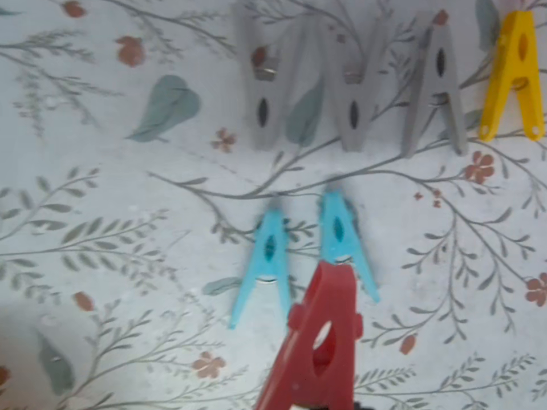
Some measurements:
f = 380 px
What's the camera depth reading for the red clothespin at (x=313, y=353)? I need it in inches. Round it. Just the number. 4
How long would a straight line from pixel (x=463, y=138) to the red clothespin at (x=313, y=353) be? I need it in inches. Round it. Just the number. 5
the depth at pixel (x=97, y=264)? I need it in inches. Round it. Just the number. 7
